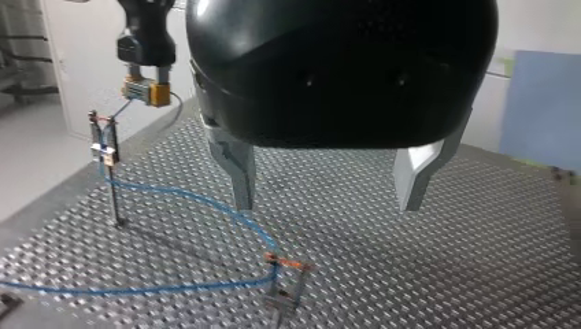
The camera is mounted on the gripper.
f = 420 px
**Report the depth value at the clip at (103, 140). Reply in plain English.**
The camera is 0.51 m from the clip at (103, 140).

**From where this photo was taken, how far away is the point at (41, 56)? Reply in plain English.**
The point at (41, 56) sits about 2.11 m away.

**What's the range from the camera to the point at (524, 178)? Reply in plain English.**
0.82 m.

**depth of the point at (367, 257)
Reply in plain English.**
The point at (367, 257) sits about 0.59 m away.

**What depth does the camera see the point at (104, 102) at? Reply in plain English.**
About 1.83 m from the camera.

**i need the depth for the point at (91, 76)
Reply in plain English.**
Depth: 1.79 m.

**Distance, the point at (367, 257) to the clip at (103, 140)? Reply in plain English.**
I'd say 0.38 m.

